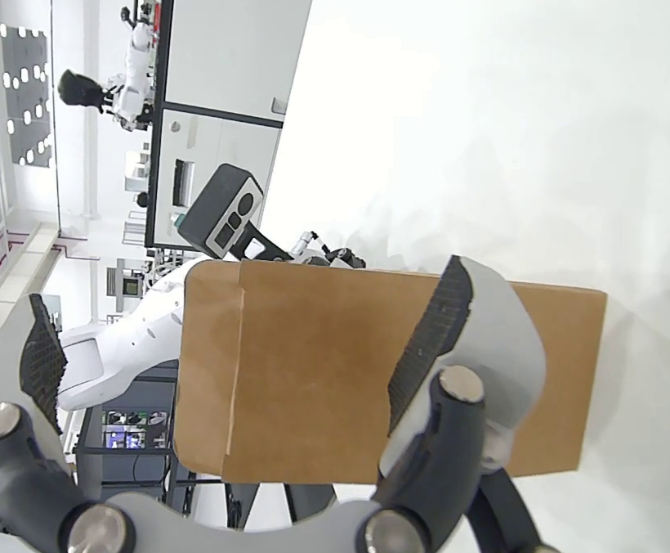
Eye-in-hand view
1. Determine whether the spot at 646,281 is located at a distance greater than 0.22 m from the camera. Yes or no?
No
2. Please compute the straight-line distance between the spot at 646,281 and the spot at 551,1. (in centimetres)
roughly 15.4 cm
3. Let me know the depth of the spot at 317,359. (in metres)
0.124 m from the camera.
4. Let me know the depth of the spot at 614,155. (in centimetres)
The camera is 18.7 cm from the spot at 614,155.
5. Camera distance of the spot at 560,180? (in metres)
Approximately 0.210 m.
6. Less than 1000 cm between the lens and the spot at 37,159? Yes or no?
Yes
